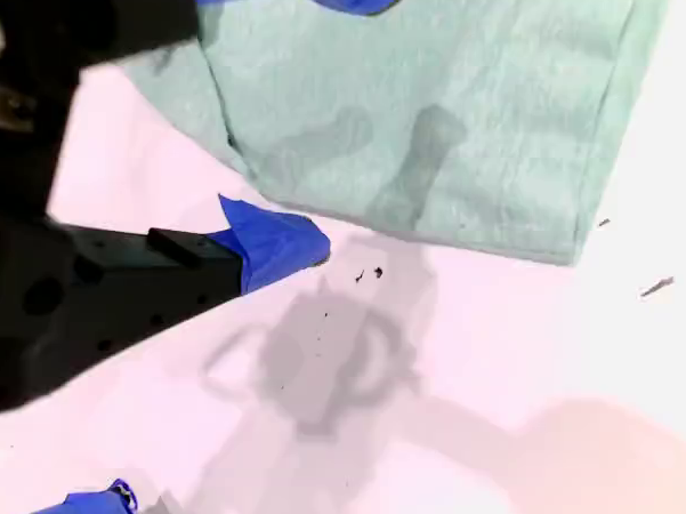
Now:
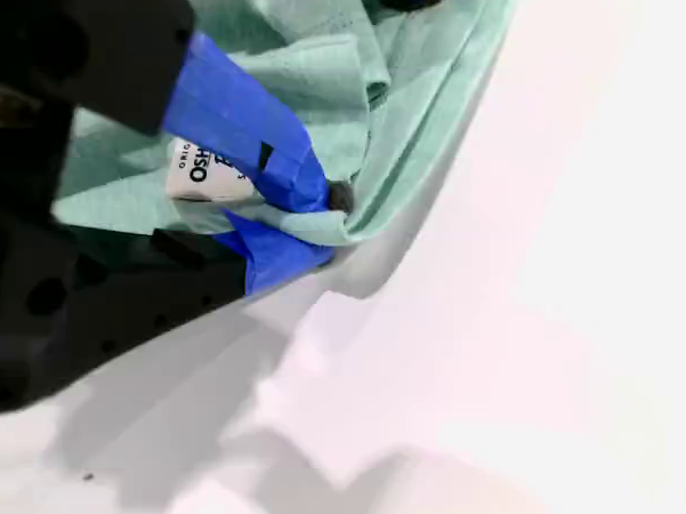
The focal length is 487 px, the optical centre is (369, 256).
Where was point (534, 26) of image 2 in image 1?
out of view
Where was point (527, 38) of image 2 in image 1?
out of view
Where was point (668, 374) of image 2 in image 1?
out of view
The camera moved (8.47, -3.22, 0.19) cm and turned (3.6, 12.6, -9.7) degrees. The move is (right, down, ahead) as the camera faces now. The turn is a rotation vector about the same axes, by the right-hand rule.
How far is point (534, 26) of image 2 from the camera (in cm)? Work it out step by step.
Same point in image 1: out of view, so can't triangulate
Depth by eye ≈ 12.1 cm
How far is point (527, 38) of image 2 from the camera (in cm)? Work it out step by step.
Same point in image 1: out of view, so can't triangulate
Depth by eye ≈ 12.1 cm
